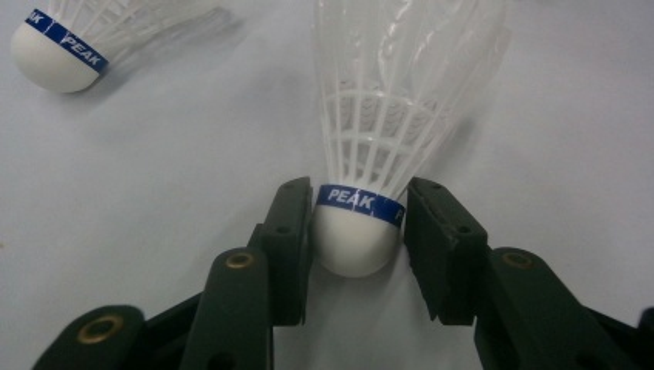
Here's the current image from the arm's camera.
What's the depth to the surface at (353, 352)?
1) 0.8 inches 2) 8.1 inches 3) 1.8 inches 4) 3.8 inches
4
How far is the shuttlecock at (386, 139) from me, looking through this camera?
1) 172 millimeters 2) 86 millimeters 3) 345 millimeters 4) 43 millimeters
2
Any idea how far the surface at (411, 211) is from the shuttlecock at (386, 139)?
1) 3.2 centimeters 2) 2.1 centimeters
2
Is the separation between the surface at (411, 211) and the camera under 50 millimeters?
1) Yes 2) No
2
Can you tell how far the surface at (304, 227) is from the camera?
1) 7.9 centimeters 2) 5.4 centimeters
1
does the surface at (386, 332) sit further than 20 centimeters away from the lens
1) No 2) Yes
1
